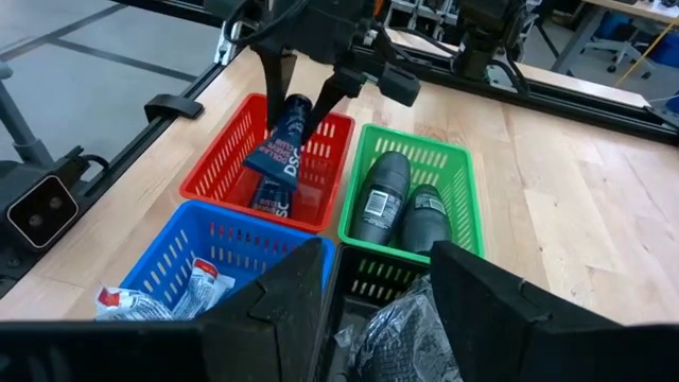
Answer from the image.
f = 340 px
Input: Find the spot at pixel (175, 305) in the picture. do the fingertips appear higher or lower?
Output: Higher.
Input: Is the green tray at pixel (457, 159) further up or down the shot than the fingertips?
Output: Up.
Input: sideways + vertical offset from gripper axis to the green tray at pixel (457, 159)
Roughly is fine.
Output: Right: 11 cm and down: 4 cm.
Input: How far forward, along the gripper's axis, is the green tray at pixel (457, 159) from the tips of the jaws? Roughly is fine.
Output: 24 cm.
